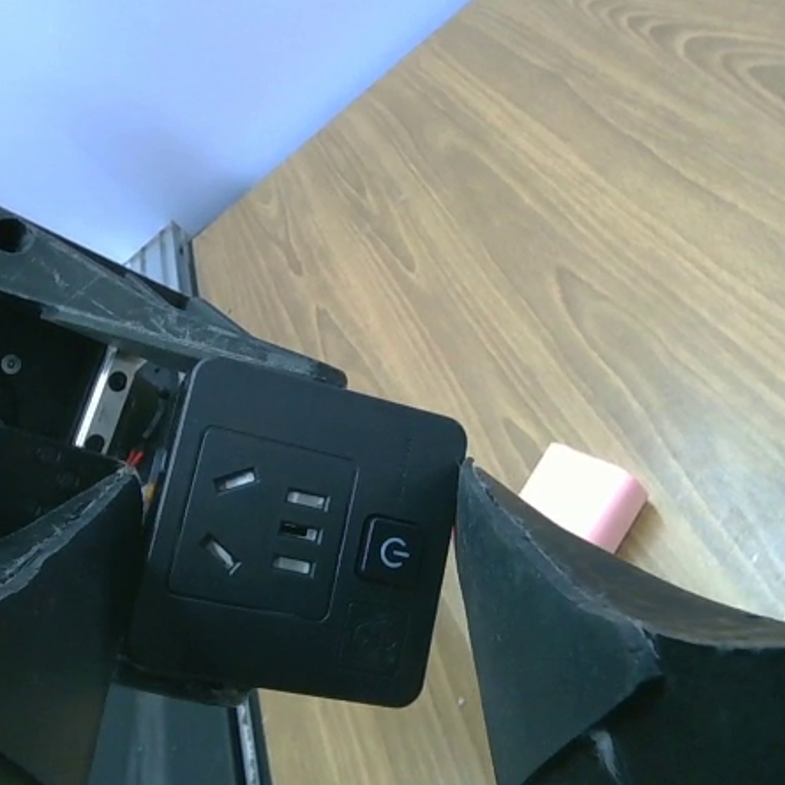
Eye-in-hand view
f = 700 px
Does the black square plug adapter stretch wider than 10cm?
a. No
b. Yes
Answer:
a
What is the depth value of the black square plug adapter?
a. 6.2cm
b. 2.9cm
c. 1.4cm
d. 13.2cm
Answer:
d
